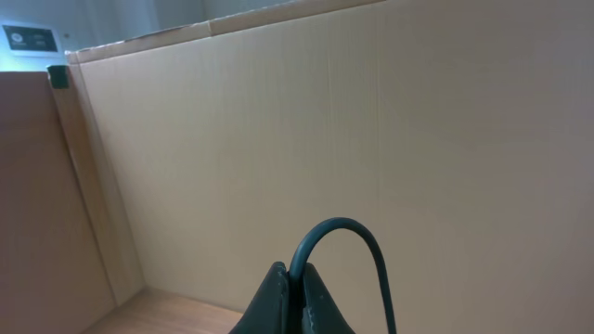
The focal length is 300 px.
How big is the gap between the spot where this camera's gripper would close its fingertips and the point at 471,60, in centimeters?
52.1

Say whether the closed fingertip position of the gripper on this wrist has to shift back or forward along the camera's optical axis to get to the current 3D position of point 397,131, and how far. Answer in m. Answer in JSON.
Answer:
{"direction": "forward", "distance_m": 0.463}

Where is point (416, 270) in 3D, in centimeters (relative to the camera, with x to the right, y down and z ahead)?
(25.4, 21.7, 62.2)

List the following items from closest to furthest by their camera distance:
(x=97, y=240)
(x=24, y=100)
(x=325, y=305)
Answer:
(x=325, y=305), (x=24, y=100), (x=97, y=240)

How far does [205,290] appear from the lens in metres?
0.933

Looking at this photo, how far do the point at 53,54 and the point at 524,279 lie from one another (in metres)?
2.448

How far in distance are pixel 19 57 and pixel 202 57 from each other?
1.715m

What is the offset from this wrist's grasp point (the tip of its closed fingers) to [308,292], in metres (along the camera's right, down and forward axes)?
(0.004, -0.005, -0.023)

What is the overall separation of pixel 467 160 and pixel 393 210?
16.5 cm

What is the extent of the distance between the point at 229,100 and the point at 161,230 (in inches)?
19.91

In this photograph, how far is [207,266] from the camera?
896 millimetres

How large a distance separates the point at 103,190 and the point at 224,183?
0.448 meters

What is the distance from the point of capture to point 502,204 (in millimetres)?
520

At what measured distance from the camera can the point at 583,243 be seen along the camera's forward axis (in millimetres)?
487

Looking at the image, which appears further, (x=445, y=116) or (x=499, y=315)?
(x=499, y=315)

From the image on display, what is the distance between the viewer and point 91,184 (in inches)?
35.47

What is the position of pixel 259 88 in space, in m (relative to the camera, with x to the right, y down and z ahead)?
(-0.075, -0.167, 0.650)

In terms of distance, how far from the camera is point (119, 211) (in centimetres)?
96.8

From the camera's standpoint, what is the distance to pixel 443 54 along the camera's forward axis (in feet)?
1.619

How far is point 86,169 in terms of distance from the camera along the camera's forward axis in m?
0.886

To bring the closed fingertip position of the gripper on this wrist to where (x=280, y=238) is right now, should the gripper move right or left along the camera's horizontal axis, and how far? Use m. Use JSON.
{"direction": "left", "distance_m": 0.033}

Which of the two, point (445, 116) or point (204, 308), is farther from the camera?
point (204, 308)

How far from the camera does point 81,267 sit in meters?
0.888

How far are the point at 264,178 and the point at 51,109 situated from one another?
2.040 feet

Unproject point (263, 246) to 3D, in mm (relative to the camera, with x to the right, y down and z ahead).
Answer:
(-80, 208, 781)

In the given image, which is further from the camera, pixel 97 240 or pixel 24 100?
pixel 97 240

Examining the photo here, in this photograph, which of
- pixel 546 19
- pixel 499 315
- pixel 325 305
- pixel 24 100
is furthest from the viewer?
pixel 24 100
